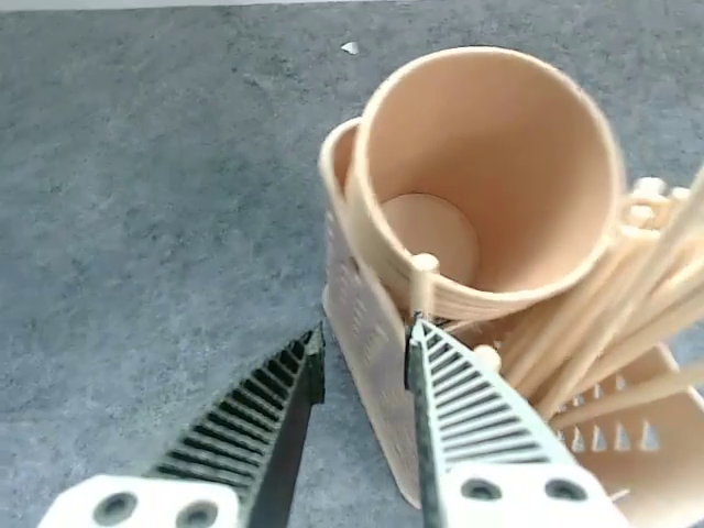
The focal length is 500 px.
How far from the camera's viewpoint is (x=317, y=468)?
0.892 ft

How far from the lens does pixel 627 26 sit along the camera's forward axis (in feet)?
1.287

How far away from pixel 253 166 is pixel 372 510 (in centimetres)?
22.2

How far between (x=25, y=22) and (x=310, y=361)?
390 millimetres

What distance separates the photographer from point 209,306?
299 mm

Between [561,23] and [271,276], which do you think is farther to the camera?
[561,23]

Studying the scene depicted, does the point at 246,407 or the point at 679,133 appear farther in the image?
the point at 679,133

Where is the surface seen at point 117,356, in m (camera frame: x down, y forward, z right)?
(0.053, 0.287, -0.135)

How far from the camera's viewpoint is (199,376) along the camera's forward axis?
0.935 feet

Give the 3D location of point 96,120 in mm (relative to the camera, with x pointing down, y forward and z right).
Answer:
(-98, 339, -174)

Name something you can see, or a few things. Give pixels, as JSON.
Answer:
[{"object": "basket", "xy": [363, 312]}]

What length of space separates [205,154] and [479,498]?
1.000ft

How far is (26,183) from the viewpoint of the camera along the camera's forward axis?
32.1 cm

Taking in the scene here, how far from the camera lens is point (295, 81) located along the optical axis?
1.177 feet

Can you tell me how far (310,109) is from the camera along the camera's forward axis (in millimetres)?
352

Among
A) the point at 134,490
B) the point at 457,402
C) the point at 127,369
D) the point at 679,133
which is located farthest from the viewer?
the point at 679,133

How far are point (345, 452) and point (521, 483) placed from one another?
21.5 centimetres

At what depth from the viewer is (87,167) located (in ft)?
1.074
